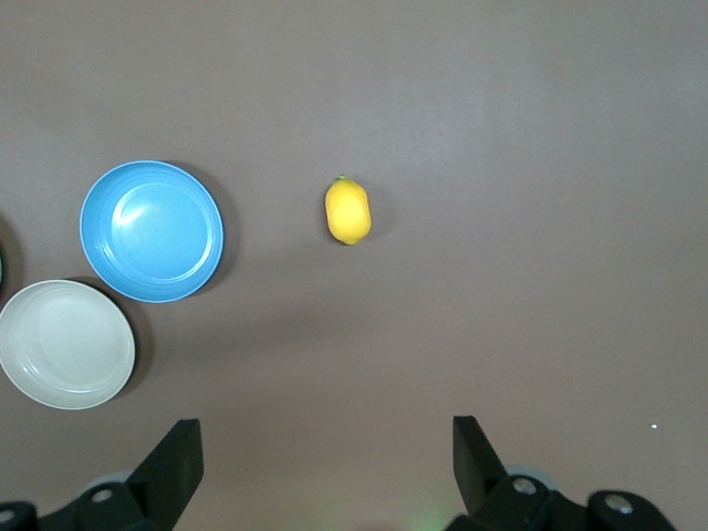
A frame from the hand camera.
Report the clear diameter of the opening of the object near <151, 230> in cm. 18
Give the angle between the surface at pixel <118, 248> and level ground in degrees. 9
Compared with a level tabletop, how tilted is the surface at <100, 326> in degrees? 4
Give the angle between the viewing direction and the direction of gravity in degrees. 10
